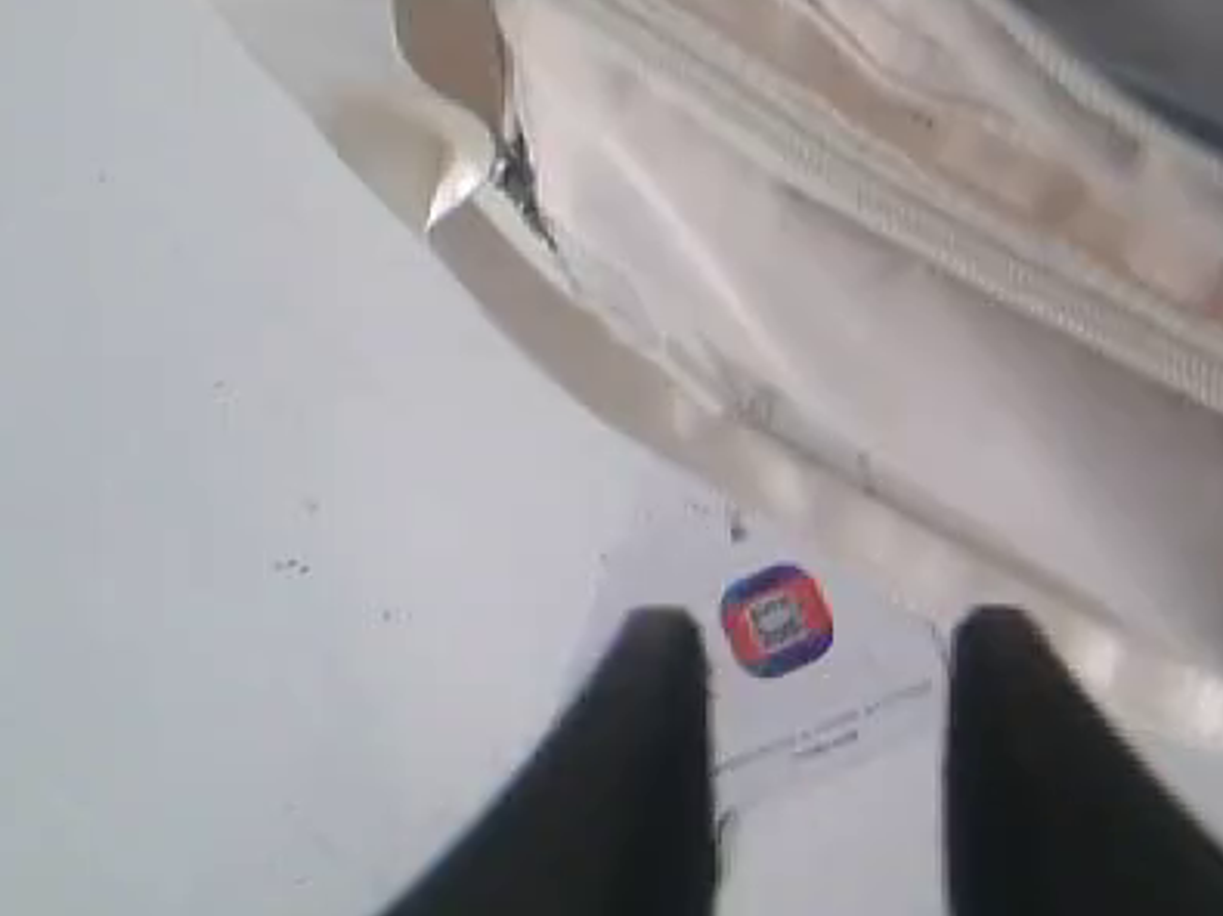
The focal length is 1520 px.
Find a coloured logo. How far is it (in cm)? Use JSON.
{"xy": [763, 642], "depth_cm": 10.7}
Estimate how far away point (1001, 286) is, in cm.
22.0
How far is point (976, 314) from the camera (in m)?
0.23
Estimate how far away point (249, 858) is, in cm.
38.3
